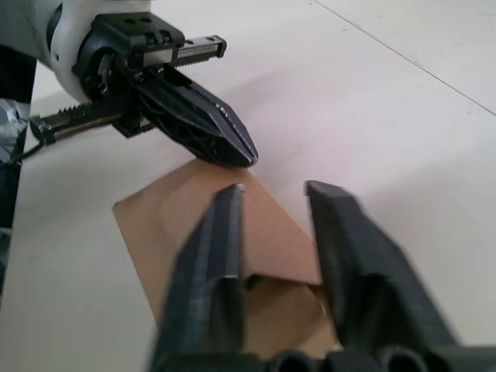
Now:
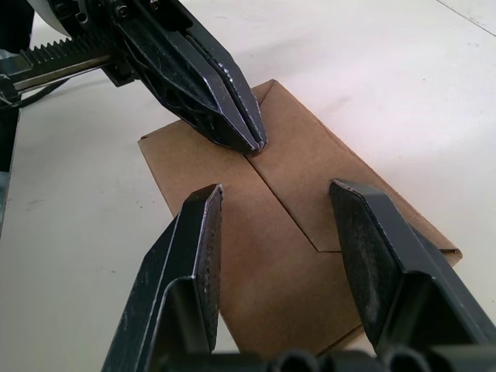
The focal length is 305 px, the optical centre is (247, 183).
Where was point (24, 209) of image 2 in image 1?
[25, 265]
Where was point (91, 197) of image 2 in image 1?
[86, 251]
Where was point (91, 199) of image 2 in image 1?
[87, 253]
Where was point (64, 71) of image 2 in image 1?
moved
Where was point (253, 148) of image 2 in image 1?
moved
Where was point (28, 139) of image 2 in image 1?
[30, 197]
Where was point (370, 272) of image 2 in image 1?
on the gripper
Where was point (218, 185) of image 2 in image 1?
on the gripper
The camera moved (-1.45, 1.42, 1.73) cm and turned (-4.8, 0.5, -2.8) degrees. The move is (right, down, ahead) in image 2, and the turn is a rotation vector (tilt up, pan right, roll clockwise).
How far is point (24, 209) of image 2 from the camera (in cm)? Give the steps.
Same point in image 1: (25, 265)
Lens distortion: small
Without the rotation = (25, 265) rotated by (4.8, -0.5, 2.8) degrees = (22, 228)
Shift in y = 228 − 209 = 19 px
Pixels from centre = 228 − 183 = 45 px
Depth = (focal length × move down − pixels from centre × move ahead) ÷ shift = (305 × 1.42 − 45 × 1.73) ÷ 19 = (433.1 − 77.85) ÷ 19 = 355.25 ÷ 19 = 18.7 cm
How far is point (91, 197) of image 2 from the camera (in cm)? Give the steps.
Same point in image 1: (86, 251)
Lens distortion: small
Without the rotation = (86, 251) rotated by (4.8, -0.5, 2.8) degrees = (82, 217)
Shift in y = 217 − 197 = 20 px
Pixels from centre = 217 − 183 = 34 px
Depth = (focal length × move down − pixels from centre × move ahead) ÷ shift = (305 × 1.42 − 34 × 1.73) ÷ 20 = (433.1 − 58.82) ÷ 20 = 374.28 ÷ 20 = 18.7 cm
